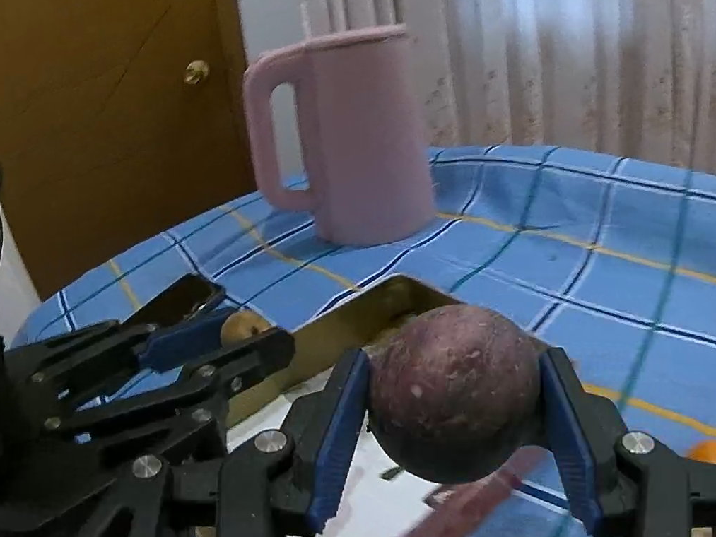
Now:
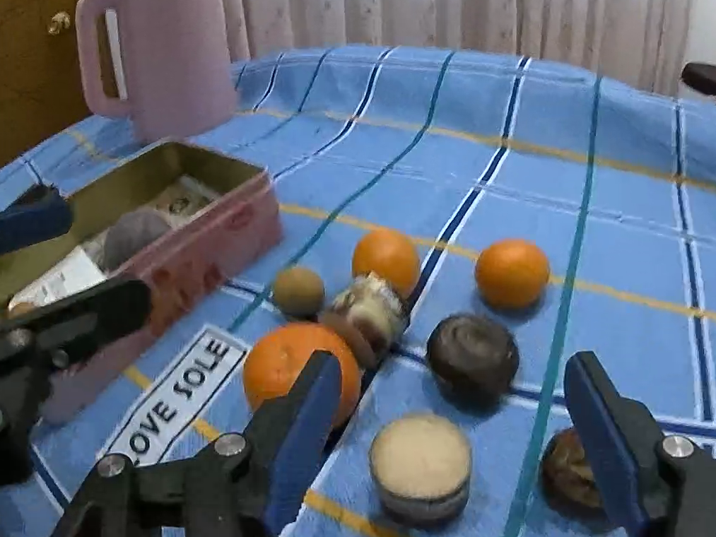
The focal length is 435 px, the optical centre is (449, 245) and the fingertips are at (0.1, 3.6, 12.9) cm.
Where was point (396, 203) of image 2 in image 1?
[682, 375]
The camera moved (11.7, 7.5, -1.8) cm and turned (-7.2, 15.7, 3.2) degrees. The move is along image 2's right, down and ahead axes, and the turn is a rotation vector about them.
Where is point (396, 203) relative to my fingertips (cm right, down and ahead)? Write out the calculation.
In image 1: (682, 375)
Lens distortion: too large to triangulate
Depth by eye ~ 29.8 cm
Right of the camera = (x - centre x) * depth / focal length = (396 - 449) * 29.8 / 435 = -3.6 cm
Down from the camera = (y - centre y) * depth / focal length = (203 - 245) * 29.8 / 435 = -2.9 cm
From the fingertips = (right, down, depth) - fingertips = (-3.6, -2.9, 29.8) - (0.1, 3.6, 12.9) = (-3.7, -6.5, 16.9) cm
Between the fingers? no
